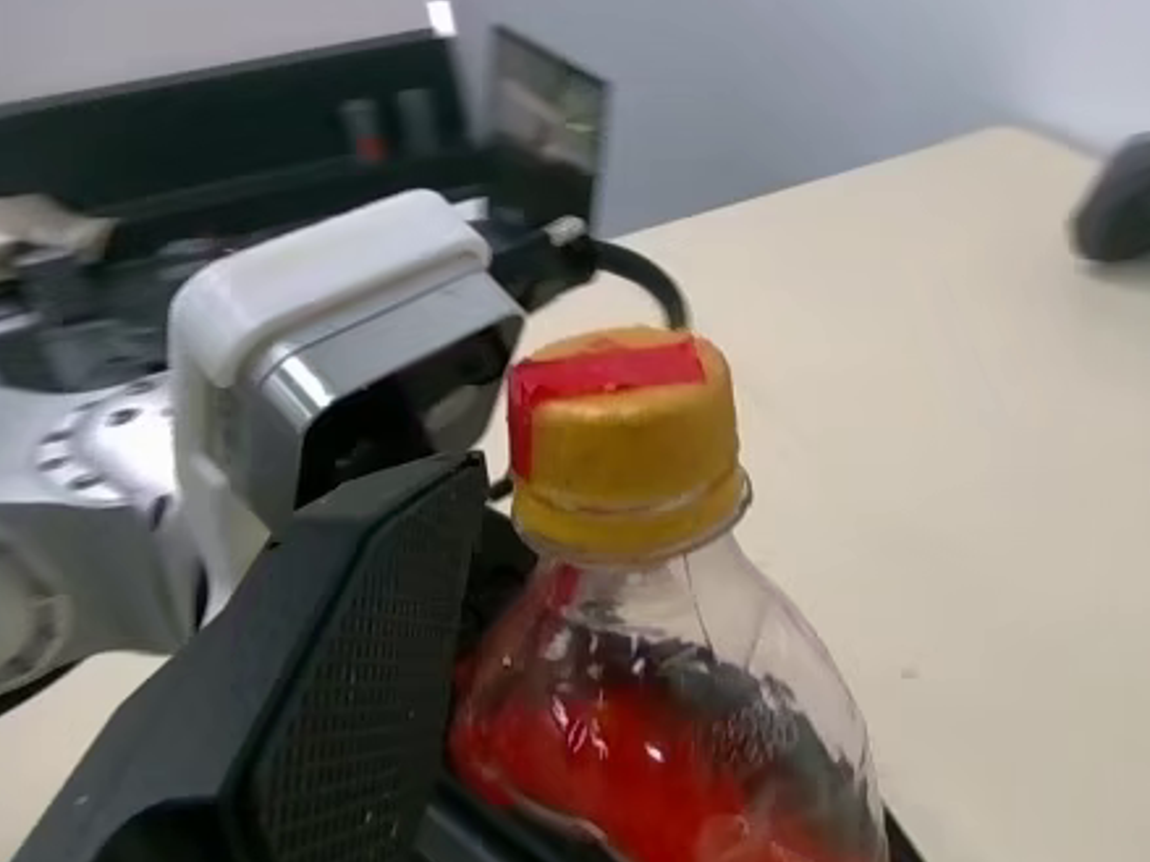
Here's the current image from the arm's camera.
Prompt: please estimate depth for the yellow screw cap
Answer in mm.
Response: In this image, the depth of the yellow screw cap is roughly 115 mm.

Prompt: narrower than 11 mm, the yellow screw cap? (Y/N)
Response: N.

